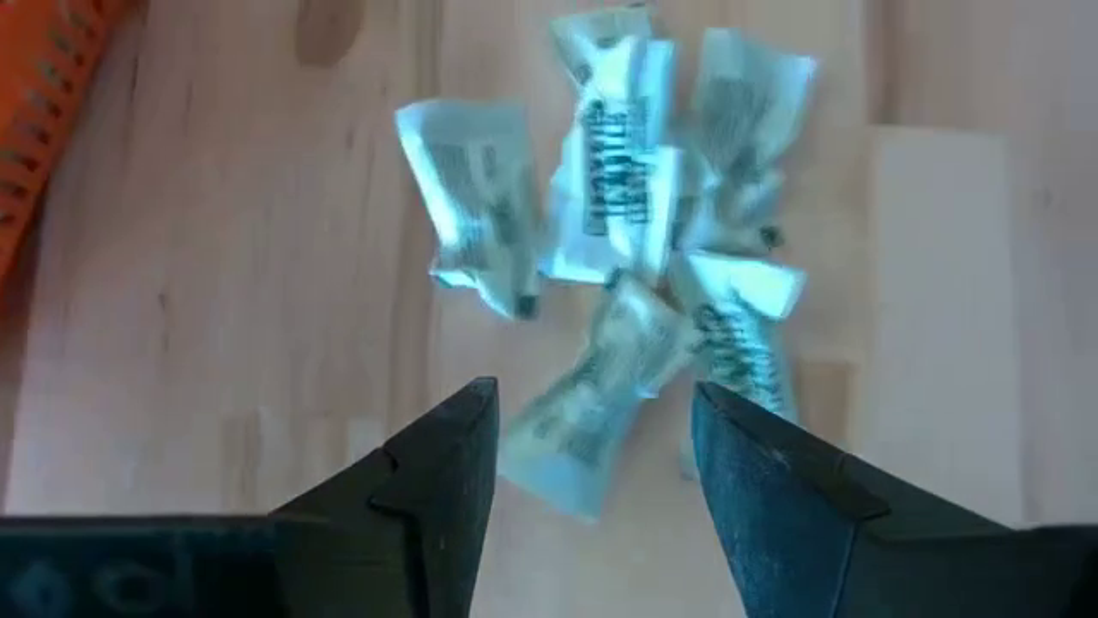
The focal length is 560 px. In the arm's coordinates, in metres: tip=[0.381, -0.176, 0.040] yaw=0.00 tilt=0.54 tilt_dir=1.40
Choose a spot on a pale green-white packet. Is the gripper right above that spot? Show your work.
Pale green-white packet: pixel (464, 138)
Going straight down, the gripper lands at: (584, 412)
Offset right in the picture ≈ -0.030 m
Offset up in the picture ≈ 0.070 m
Picture right, in the arm's axes = (cos(yaw), sin(yaw)) = (cos(0.00), sin(0.00)) = (1.000, 0.000)
Picture up, in the arm's axes = (-sin(yaw), cos(yaw)) = (0.000, 1.000)
Move = offset right × picture right + offset up × picture up = -0.030 × (1.000, 0.000) + 0.070 × (0.000, 1.000) = (-0.030, 0.070) m
New position = tip + move = (0.381, -0.176) + (-0.030, 0.070) = (0.351, -0.106) m
Length of the move = √((-0.030)² + 0.070²) = 0.076 m
Lined up (within 0.02 m)? 0.076 ≥ 0.02, so no
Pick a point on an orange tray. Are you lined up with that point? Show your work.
Orange tray: pixel (55, 31)
Going straight down, the gripper lands at: (584, 412)
Offset right in the picture ≈ -0.122 m
Offset up in the picture ≈ 0.086 m
Picture right, in the arm's axes = (cos(yaw), sin(yaw)) = (cos(0.00), sin(0.00)) = (1.000, 0.000)
Picture up, in the arm's axes = (-sin(yaw), cos(yaw)) = (0.000, 1.000)
Move = offset right × picture right + offset up × picture up = -0.122 × (1.000, 0.000) + 0.086 × (0.000, 1.000) = (-0.122, 0.086) m
New position = tip + move = (0.381, -0.176) + (-0.122, 0.086) = (0.259, -0.090) m
Length of the move = √((-0.122)² + 0.086²) = 0.149 m
Lined up (within 0.02 m)? 0.149 ≥ 0.02, so no
